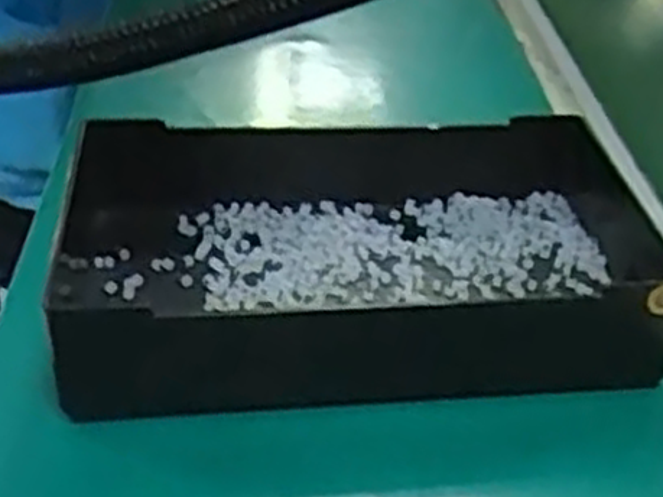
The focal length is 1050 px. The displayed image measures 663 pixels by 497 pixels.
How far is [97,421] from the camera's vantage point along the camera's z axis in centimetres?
42.5

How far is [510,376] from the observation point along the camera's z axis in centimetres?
43.8

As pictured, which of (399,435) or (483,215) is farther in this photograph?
(483,215)

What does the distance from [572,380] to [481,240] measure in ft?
0.355

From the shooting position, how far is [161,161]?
54.0cm

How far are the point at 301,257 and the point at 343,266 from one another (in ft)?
0.072

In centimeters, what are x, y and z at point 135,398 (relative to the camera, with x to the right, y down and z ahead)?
(-7.7, 5.9, 42.3)

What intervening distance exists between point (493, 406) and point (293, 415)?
0.083 meters

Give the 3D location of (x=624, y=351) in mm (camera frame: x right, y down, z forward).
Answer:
(123, 44, 435)

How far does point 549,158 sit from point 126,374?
250 mm

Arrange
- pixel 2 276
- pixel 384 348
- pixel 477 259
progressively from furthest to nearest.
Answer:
pixel 2 276 > pixel 477 259 > pixel 384 348

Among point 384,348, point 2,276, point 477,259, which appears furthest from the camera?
point 2,276

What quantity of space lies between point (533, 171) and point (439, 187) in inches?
2.01

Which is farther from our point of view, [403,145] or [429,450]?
[403,145]

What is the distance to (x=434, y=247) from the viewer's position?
1.724 feet

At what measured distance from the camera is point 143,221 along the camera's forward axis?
54.9 cm

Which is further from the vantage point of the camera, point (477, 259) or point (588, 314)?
point (477, 259)

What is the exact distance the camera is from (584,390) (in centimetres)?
44.6

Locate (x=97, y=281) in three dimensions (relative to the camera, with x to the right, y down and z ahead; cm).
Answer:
(-10.8, 1.5, 50.0)

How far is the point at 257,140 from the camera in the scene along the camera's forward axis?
1.820 ft

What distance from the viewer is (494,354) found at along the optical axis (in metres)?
0.429

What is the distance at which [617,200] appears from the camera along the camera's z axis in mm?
530
